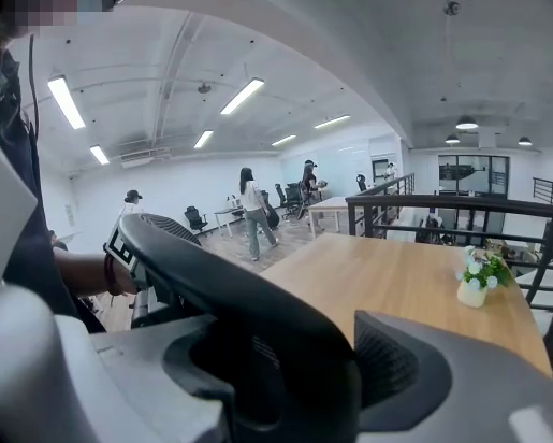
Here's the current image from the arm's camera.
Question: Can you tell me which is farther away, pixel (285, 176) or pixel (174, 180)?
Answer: pixel (285, 176)

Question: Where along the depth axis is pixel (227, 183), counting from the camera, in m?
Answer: 6.39m

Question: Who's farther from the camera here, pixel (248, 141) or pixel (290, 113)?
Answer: pixel (248, 141)

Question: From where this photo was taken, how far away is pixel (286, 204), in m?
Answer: 5.65m

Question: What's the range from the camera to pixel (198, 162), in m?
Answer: 5.68m

